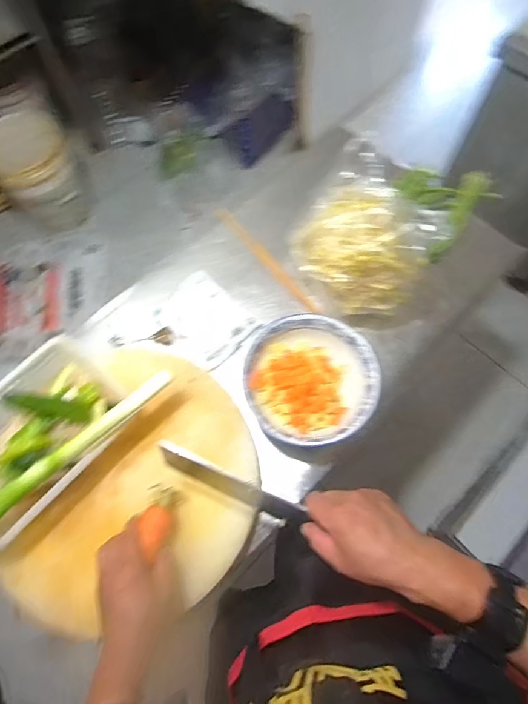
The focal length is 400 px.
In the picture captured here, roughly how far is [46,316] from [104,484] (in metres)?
1.277

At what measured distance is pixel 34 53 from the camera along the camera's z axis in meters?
1.614

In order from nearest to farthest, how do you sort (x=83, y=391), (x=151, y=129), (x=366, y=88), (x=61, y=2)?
1. (x=83, y=391)
2. (x=61, y=2)
3. (x=151, y=129)
4. (x=366, y=88)

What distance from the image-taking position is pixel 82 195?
5.750 ft

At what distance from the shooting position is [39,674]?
4.308ft

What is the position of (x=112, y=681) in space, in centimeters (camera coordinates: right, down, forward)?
(-16.1, 35.1, 42.8)

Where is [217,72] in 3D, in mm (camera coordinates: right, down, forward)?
(-229, -1361, 1953)

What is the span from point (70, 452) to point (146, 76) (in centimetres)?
198.1

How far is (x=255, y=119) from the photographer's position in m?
1.783

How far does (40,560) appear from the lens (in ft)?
1.802

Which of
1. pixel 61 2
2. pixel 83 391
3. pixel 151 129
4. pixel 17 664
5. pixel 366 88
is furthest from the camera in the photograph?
pixel 366 88

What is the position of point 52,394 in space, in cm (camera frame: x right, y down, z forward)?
(-32.7, 6.6, 62.1)

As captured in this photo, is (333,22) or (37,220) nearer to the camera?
(37,220)

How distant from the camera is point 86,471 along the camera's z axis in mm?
591

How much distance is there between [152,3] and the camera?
170.9cm

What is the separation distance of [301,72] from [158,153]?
2.453 ft

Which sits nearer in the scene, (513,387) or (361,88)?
(513,387)

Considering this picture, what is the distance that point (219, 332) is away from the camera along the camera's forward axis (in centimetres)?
74.3

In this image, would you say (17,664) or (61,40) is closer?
(17,664)

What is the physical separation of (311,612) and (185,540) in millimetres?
205

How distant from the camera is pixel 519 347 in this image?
1580mm

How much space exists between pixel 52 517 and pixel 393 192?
2.339ft

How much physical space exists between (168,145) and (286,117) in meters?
0.580
